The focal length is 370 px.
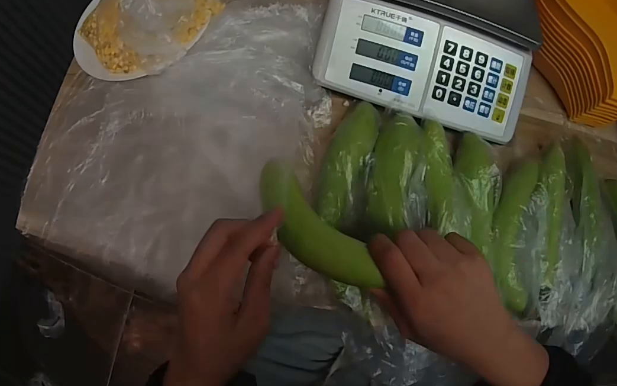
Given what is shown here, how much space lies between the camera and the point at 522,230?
0.382m

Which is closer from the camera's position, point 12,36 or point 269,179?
point 269,179

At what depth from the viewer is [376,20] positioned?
0.408 m

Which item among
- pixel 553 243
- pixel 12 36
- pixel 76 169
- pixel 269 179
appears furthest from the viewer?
pixel 12 36

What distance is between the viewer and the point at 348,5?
0.407m

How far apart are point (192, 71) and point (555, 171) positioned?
0.526m

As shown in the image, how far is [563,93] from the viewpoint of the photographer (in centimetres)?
46.0

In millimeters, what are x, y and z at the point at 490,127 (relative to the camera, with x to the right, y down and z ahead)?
(239, -80, 426)

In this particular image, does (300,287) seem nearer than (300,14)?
Yes

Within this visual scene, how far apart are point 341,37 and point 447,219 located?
25.0cm

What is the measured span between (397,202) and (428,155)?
7.5 centimetres

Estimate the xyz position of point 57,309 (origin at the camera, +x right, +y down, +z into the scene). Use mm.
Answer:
(-876, 439, 1024)

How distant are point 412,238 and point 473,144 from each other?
7.04 inches

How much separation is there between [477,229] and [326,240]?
0.622 ft

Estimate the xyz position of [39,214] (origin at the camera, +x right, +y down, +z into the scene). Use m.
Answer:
(-0.378, 0.037, 0.414)

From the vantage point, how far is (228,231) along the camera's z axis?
0.266 metres

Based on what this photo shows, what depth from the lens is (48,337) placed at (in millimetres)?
1031

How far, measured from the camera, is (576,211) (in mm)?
419

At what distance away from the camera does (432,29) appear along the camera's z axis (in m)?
0.401

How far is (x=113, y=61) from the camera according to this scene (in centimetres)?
45.0

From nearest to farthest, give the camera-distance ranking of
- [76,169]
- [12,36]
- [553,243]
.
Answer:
[553,243] → [76,169] → [12,36]

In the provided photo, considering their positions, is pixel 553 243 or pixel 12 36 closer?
pixel 553 243

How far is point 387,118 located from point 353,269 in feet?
0.643
